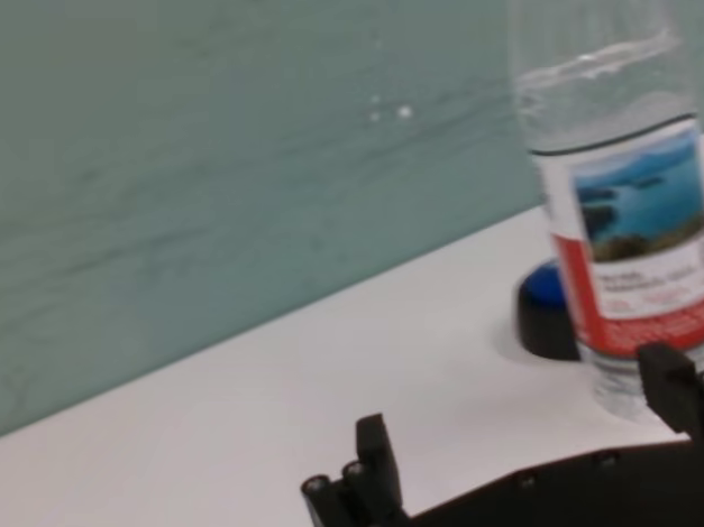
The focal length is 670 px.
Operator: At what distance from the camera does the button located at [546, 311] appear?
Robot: Approximately 35.0 cm.
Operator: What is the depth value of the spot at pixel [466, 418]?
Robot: Looks like 33.6 cm.
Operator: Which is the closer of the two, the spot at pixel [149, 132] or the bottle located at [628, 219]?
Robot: The bottle located at [628, 219], it seems.
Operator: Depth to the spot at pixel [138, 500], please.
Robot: It's about 37.1 cm away.
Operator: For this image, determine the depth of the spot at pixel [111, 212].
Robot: It's about 51.6 cm away.
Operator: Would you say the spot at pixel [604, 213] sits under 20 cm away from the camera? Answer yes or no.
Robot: no
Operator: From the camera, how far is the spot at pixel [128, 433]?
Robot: It's roughly 45.7 cm from the lens.
